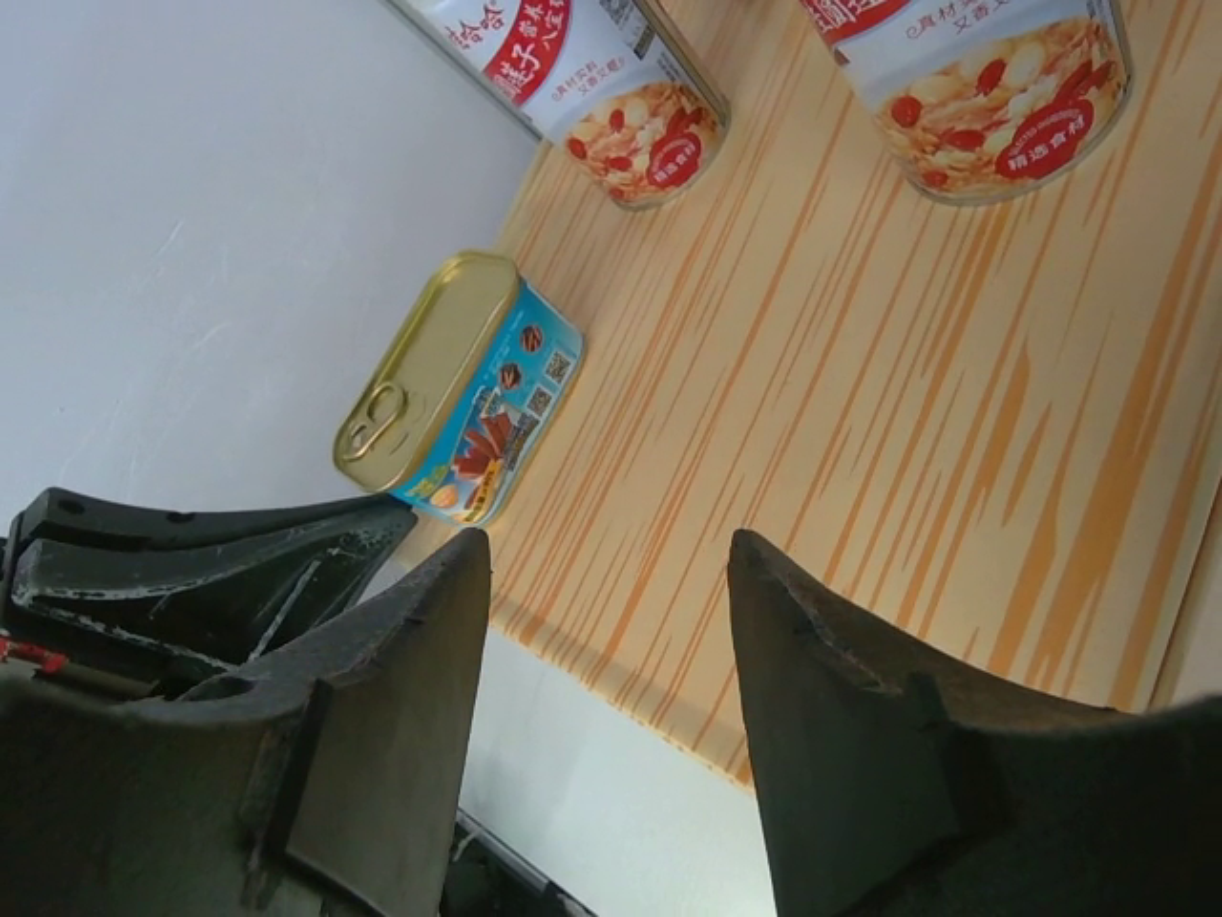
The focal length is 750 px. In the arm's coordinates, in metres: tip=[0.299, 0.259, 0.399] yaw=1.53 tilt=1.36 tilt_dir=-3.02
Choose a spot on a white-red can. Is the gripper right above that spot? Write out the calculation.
White-red can: pixel (600, 71)
Spot straight below the gripper: (779, 607)
Offset right in the image ≈ -0.028 m
Offset up in the image ≈ 0.185 m
Image right, in the arm's axes = (cos(yaw), sin(yaw)) = (cos(1.53), sin(1.53)) = (0.041, 0.999)
Image up, in the arm's axes = (-sin(yaw), cos(yaw)) = (-0.999, 0.041)
Move = offset right × image right + offset up × image up = -0.028 × (0.041, 0.999) + 0.185 × (-0.999, 0.041) = (-0.186, -0.020) m
Target = tip + move = (0.299, 0.259) + (-0.186, -0.020) = (0.113, 0.239) m
Distance to move = √((-0.186)² + (-0.020)²) = 0.187 m
Lined up (within 0.02 m)? 0.187 ≥ 0.02, so no
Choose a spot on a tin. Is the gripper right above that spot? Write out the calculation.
Tin: pixel (461, 400)
Spot straight below the gripper: (779, 607)
Offset right in the image ≈ -0.097 m
Offset up in the image ≈ 0.081 m
Image right, in the arm's axes = (cos(yaw), sin(yaw)) = (cos(1.53), sin(1.53)) = (0.041, 0.999)
Image up, in the arm's axes = (-sin(yaw), cos(yaw)) = (-0.999, 0.041)
Move = offset right × image right + offset up × image up = -0.097 × (0.041, 0.999) + 0.081 × (-0.999, 0.041) = (-0.085, -0.094) m
Target = tip + move = (0.299, 0.259) + (-0.085, -0.094) = (0.214, 0.165) m
Distance to move = √((-0.085)² + (-0.094)²) = 0.127 m
Lined up (within 0.02 m)? 0.127 ≥ 0.02, so no
